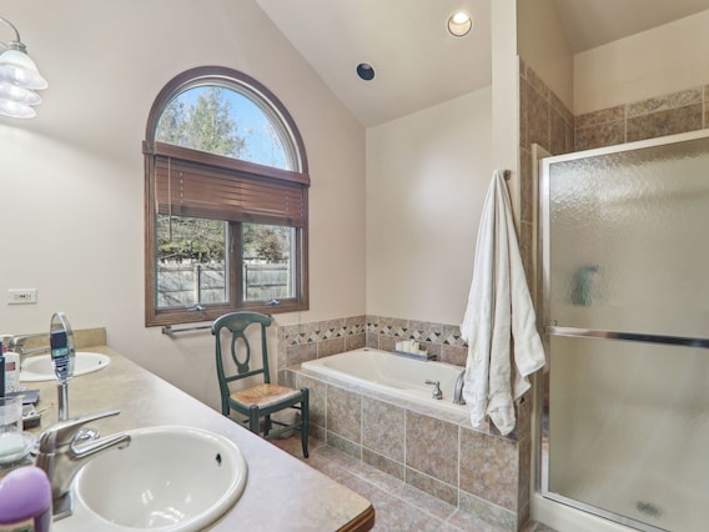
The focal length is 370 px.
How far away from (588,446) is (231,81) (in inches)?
130

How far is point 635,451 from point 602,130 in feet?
6.49

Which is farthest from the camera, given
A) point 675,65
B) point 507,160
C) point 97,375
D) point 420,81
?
point 420,81

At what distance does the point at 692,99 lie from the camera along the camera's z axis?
2.23m

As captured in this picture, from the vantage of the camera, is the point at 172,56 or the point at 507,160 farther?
the point at 172,56

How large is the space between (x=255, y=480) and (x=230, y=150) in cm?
243

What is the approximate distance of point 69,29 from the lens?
76.0 inches

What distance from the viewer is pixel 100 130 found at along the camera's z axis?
2.04 metres

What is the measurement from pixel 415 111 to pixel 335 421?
8.72 ft

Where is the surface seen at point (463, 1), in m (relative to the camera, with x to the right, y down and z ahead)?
(0.69, -1.69, 2.37)

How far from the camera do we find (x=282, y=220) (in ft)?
9.71

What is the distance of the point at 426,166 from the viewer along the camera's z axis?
3233 millimetres

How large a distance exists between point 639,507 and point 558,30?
272 cm

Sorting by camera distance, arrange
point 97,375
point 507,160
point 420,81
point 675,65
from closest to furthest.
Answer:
point 97,375 < point 507,160 < point 675,65 < point 420,81

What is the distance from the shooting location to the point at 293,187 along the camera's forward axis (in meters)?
3.05

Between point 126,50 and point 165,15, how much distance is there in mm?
384

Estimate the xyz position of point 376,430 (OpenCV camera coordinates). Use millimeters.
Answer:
(135, 1043, 2326)

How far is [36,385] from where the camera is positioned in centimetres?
143

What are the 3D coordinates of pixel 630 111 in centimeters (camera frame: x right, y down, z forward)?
(178, -100, 243)

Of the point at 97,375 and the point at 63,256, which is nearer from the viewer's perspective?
the point at 97,375

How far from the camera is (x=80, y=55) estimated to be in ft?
6.45

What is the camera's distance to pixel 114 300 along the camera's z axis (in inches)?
82.5

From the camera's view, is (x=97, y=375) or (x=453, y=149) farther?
(x=453, y=149)
